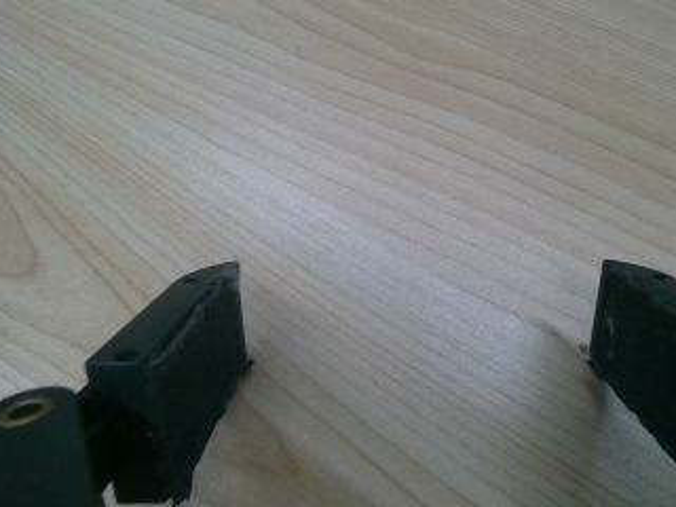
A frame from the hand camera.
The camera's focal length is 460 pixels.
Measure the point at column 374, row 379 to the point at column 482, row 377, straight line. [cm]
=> About 2.6cm
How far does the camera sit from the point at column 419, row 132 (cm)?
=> About 14.8cm
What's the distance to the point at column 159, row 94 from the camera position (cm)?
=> About 15.9cm
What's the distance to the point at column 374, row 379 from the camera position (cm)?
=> About 11.0cm
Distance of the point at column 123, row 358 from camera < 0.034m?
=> Nope
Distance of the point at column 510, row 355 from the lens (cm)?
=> About 11.1cm
